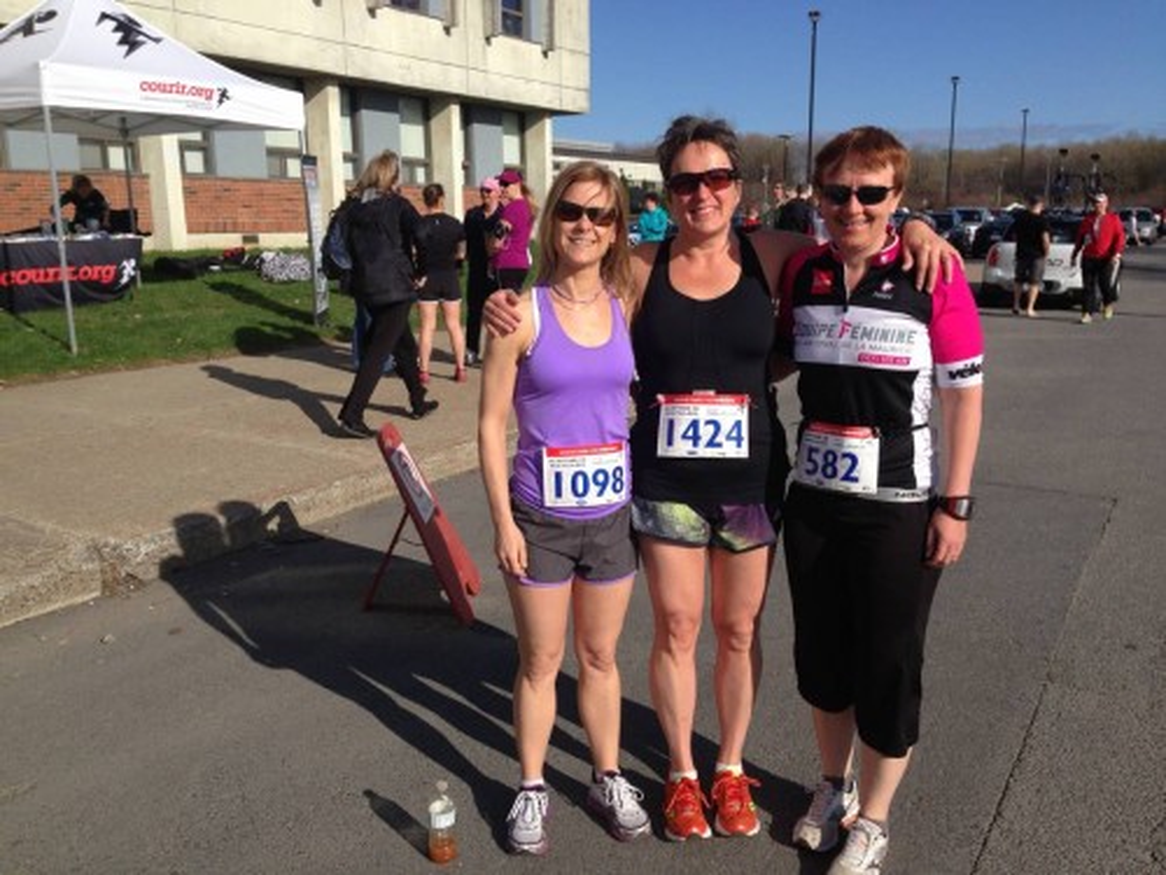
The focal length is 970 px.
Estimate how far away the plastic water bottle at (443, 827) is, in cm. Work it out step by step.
Opposite edges: (441, 780), (441, 864)
Physical size ≈ 23.0 cm
Size in the image = 864 - 780 = 84 px
Depth = focal length · physical size / size in the image = 970 · 23.0 / 84 = 265.6 cm
